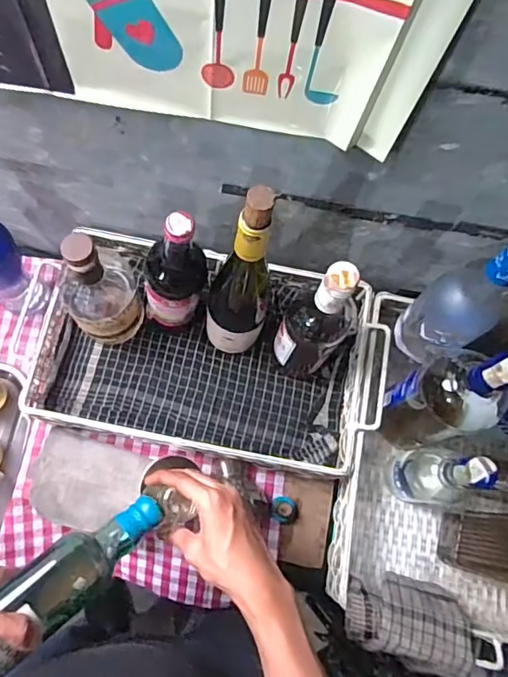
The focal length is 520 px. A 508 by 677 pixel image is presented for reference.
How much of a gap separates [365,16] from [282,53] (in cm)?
6.4

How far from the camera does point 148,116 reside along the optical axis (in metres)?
0.476

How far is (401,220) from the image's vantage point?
0.582 m

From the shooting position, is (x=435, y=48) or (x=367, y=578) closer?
(x=435, y=48)

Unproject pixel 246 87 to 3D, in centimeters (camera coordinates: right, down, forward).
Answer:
(-0.7, -20.3, 41.9)

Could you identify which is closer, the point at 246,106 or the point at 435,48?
the point at 435,48

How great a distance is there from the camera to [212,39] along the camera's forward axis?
1.243 ft

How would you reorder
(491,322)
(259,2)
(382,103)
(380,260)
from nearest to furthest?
(259,2)
(382,103)
(491,322)
(380,260)

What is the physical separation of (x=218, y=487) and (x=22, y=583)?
192mm

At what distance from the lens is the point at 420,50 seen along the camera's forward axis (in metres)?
0.364

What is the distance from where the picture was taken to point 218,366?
729mm

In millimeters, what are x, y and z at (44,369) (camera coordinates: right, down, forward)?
(-278, 42, 666)

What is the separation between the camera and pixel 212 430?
2.309 feet

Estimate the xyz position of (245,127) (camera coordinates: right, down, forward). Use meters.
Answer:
(-0.010, -0.192, 0.475)

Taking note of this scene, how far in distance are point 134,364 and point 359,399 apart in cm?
30.2

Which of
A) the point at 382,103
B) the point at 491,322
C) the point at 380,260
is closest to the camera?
the point at 382,103

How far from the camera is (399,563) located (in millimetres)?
684

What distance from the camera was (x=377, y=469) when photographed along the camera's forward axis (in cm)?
71.9

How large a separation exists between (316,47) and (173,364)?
17.76 inches

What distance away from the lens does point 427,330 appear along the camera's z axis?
1.969 ft

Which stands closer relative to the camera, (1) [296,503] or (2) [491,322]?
(2) [491,322]

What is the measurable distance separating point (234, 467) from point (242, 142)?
0.392 metres

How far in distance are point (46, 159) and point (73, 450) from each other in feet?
1.187
